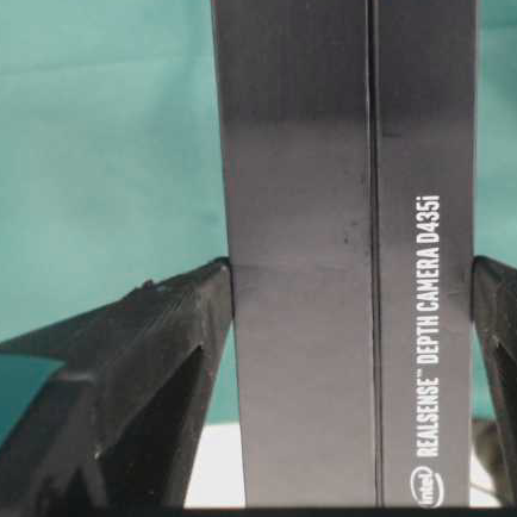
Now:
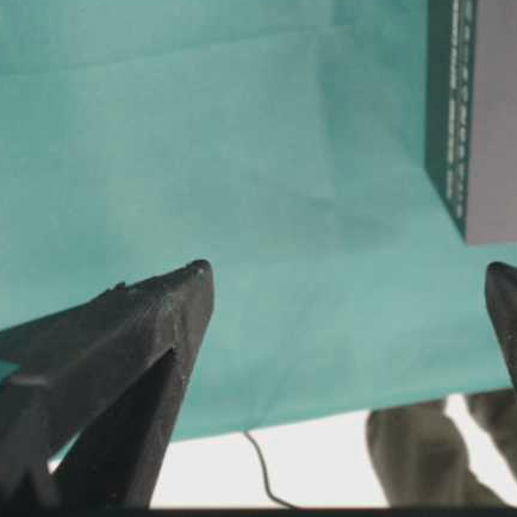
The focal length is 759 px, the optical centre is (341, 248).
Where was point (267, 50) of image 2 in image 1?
[151, 73]
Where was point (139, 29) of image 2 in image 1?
[36, 47]
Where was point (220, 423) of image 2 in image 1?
hidden
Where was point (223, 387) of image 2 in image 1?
hidden
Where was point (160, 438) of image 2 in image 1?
on the gripper
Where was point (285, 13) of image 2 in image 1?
[167, 41]
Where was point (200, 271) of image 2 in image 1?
on the gripper
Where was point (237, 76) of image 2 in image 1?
[125, 95]
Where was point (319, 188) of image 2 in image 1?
[204, 205]
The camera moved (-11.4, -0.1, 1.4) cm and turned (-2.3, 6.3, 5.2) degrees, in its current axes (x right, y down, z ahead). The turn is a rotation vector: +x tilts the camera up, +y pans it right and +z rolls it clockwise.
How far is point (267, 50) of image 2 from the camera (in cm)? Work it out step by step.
In image 1: (151, 73)
Lens distortion: small
With the camera's turn undone = (151, 73) rotated by (2.3, -6.3, -5.2) degrees = (40, 56)
Disparity in x = 40 - 267 = -227 px
Pixels from centre = 40 - 341 = -301 px
Depth = (focal length * move right - pixels from centre * move ahead) / disparity = (759 * (-11.4) - (-301) * 1.4) / (-227) = (-8652.6 - (-421.4)) / (-227) = -8231.2 / (-227) = 36.3 cm
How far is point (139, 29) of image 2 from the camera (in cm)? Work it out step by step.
In image 1: (36, 47)
Lens distortion: small
With the camera's turn undone = (36, 47) rotated by (2.3, -6.3, -5.2) degrees = (-90, 37)
Disparity in x = -90 - 139 = -229 px
Pixels from centre = -90 - 341 = -431 px
Depth = (focal length * move right - pixels from centre * move ahead) / disparity = (759 * (-11.4) - (-431) * 1.4) / (-229) = (-8652.6 - (-603.4)) / (-229) = -8049.2 / (-229) = 35.1 cm
